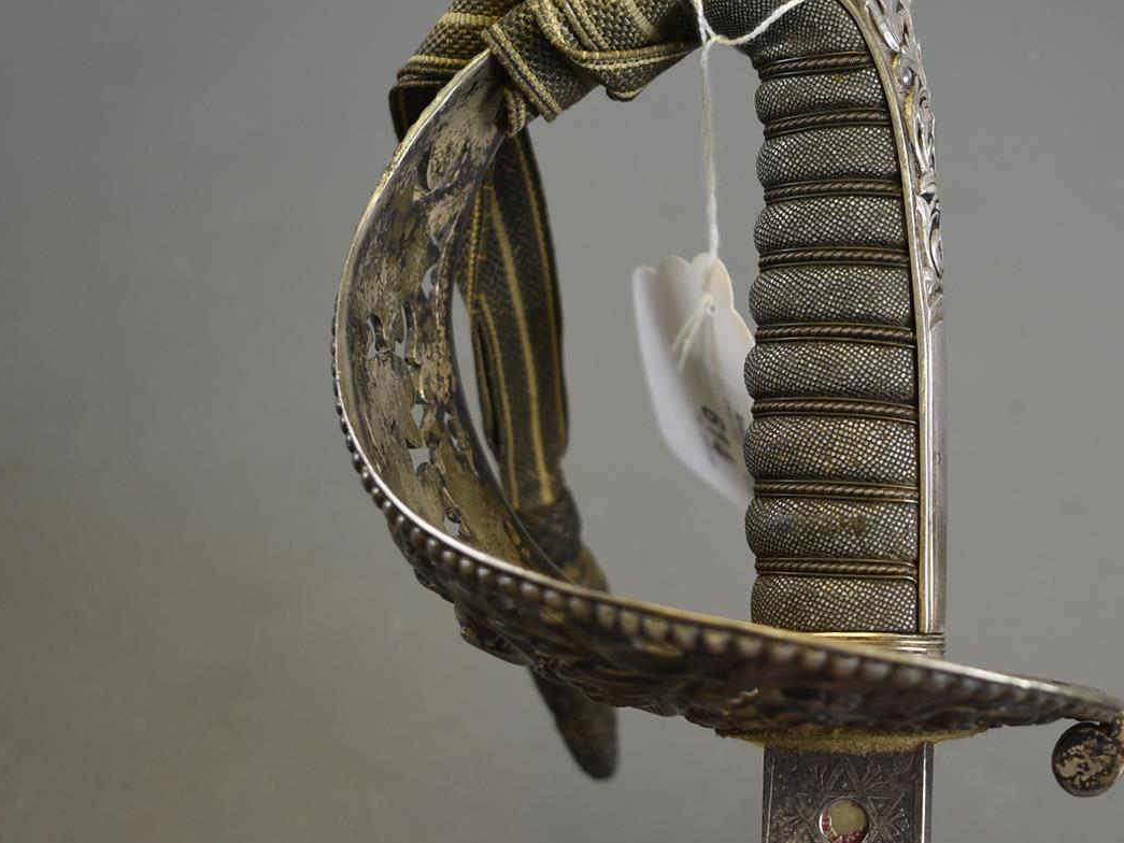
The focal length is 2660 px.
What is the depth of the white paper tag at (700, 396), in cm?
45.8
